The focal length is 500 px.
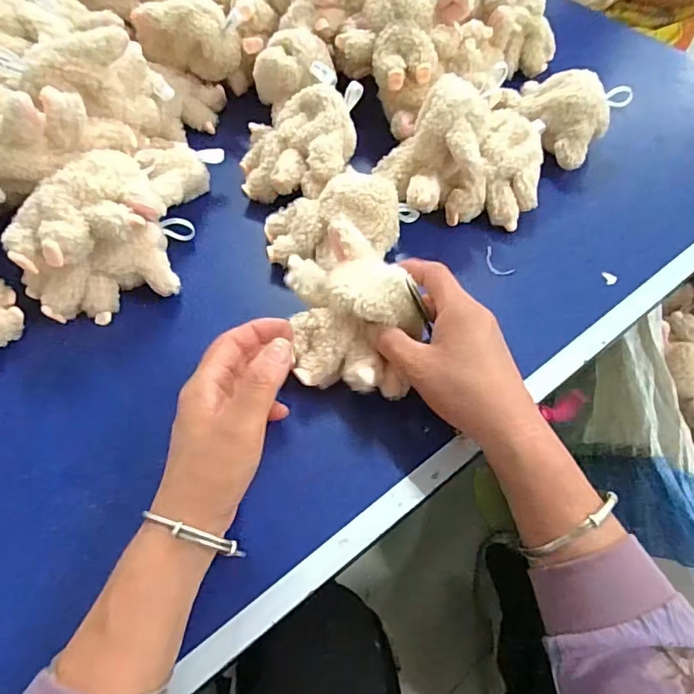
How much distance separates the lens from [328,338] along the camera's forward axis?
37.7cm

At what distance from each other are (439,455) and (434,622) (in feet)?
1.813

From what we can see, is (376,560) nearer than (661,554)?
No

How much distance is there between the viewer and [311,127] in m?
0.467

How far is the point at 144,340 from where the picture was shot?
0.428 m

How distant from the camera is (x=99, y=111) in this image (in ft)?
1.448

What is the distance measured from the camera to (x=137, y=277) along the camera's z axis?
0.429 m

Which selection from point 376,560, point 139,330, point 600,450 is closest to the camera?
point 139,330

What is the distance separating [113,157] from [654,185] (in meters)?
0.511

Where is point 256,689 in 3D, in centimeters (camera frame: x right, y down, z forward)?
(-6.7, 25.2, 37.0)

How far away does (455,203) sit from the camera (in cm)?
46.3

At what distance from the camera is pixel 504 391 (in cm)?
31.4

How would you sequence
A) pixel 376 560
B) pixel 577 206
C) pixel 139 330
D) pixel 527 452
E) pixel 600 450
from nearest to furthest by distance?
pixel 527 452, pixel 139 330, pixel 577 206, pixel 600 450, pixel 376 560

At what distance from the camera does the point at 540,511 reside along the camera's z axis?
0.302 meters

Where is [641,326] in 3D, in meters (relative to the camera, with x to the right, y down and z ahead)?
(0.344, -0.024, 0.589)

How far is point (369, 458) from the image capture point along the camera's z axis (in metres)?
0.372

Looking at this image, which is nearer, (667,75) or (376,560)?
(667,75)

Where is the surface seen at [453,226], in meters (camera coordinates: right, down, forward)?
(0.101, -0.115, 0.478)

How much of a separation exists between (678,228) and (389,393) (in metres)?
0.338

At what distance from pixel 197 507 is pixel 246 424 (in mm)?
54

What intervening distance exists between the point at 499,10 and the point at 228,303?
15.97 inches

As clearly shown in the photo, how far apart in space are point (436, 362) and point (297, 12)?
0.402m

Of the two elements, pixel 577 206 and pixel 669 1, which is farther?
pixel 669 1
